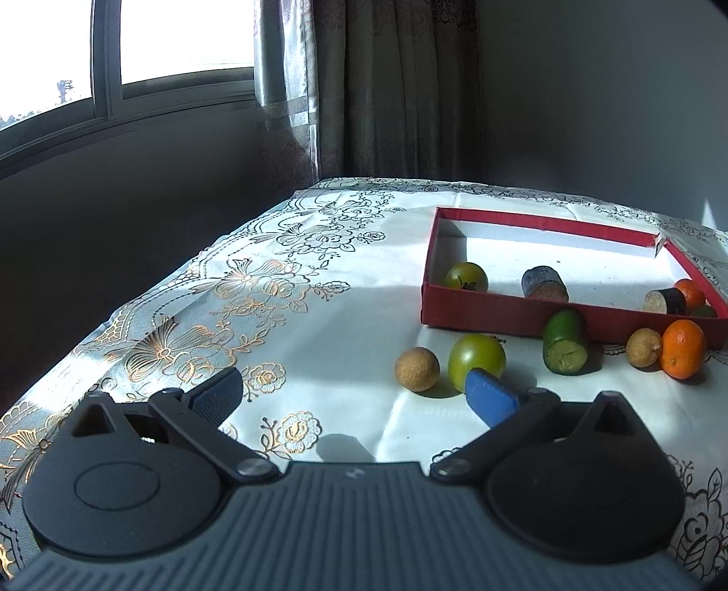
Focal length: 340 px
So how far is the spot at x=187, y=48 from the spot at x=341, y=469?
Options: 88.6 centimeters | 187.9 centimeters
88.6 centimeters

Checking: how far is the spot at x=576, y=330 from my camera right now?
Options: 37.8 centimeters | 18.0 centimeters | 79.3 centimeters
18.0 centimeters

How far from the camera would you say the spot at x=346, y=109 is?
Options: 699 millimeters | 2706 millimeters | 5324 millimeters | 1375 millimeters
699 millimeters

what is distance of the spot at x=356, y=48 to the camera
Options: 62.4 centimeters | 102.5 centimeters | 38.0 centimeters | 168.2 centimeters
62.4 centimeters

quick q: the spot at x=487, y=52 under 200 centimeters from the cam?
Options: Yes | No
Yes

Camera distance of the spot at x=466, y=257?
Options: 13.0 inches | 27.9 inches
13.0 inches

